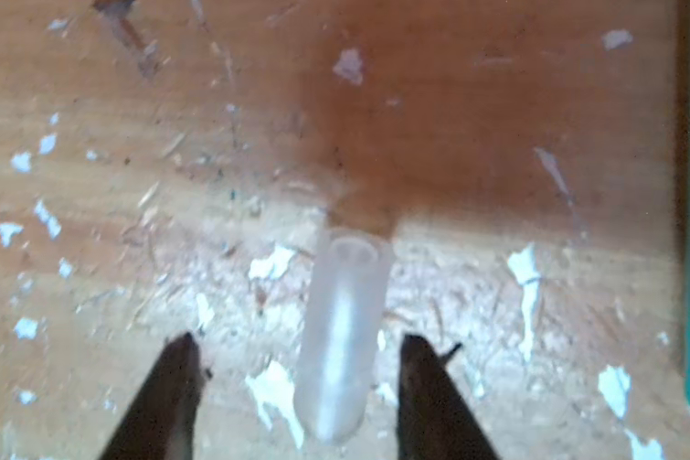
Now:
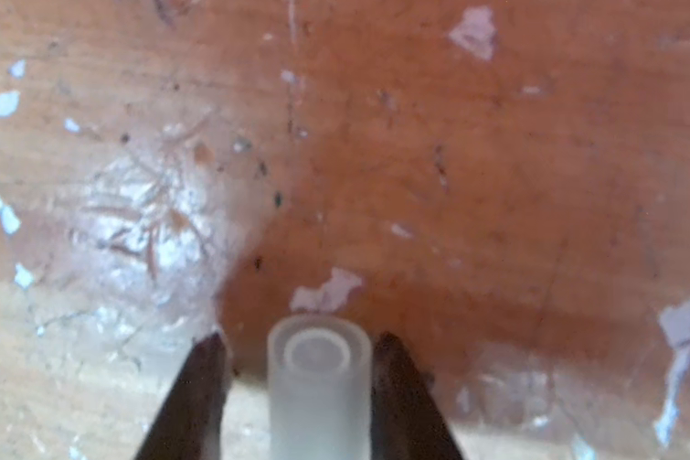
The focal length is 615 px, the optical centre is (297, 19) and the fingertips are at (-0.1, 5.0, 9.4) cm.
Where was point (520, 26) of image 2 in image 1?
[378, 59]
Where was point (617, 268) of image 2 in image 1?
[471, 227]
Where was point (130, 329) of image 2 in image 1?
[141, 303]
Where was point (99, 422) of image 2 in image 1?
[124, 377]
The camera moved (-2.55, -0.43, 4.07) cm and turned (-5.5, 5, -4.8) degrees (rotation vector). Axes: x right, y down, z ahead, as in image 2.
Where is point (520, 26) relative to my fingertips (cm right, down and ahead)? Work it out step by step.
In image 1: (378, 59)
Lens distortion: small
With the camera's turn undone = (378, 59) rotated by (5.5, -5, 4.8) degrees = (323, 4)
Disparity in x = 323 - 520 = -197 px
Pixels from centre = 323 - 297 = 26 px
Depth = (focal length * move right - pixels from centre * move ahead) / disparity = (615 * (-2.55) - 26 * 4.07) / (-197) = (-1568.25 - 105.82) / (-197) = -1674.07 / (-197) = 8.5 cm
Right of the camera = (x - centre x) * depth / focal length = (520 - 297) * 8.5 / 615 = 3.1 cm
Down from the camera = (y - centre y) * depth / focal length = (26 - 19) * 8.5 / 615 = 0.1 cm
Offset = (right, down, depth) - fingertips = (3.1, 0.1, 8.5) - (-0.1, 5.0, 9.4) = (3.2, -4.9, -0.9) cm
If I closed now, would that point be between the fingertips? no
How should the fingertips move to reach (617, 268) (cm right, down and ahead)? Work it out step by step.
In image 1: (471, 227)
Lens distortion: small
With the camera's turn undone = (471, 227) rotated by (5.5, -5, 4.8) degrees = (396, 171)
Disparity in x = 396 - 617 = -221 px
Pixels from centre = 396 - 297 = 99 px
Depth = (focal length * move right - pixels from centre * move ahead) / disparity = (615 * (-2.55) - 99 * 4.07) / (-221) = (-1568.25 - 402.93) / (-221) = -1971.18 / (-221) = 8.9 cm
Right of the camera ~ 4.7 cm
Down from the camera ~ 3.4 cm
Offset = (right, down, depth) - fingertips = (4.7, 3.4, 8.9) - (-0.1, 5.0, 9.4) = (4.8, -1.6, -0.5) cm
If I closed now, would that point be between the fingertips? maybe
